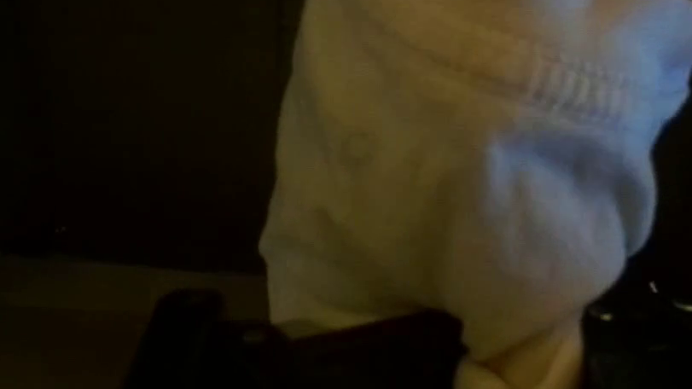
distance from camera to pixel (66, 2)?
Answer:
About 368 mm
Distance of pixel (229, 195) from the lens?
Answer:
About 437 mm
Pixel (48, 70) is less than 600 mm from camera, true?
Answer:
Yes
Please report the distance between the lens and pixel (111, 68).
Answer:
About 391 mm
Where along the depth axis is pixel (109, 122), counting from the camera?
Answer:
About 412 mm
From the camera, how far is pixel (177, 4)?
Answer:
About 364 mm
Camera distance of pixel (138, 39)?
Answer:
About 378 mm
